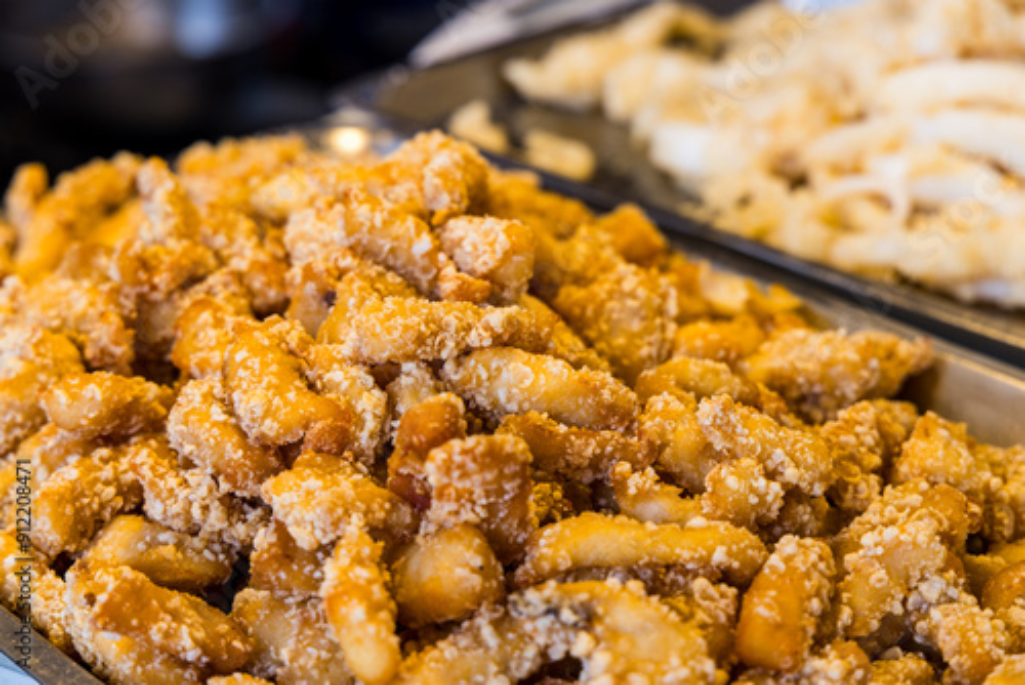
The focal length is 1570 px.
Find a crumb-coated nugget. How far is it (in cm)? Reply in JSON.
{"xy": [640, 548], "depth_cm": 41.2}
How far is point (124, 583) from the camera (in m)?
0.42
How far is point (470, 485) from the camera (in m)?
0.41
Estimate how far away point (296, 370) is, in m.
0.45
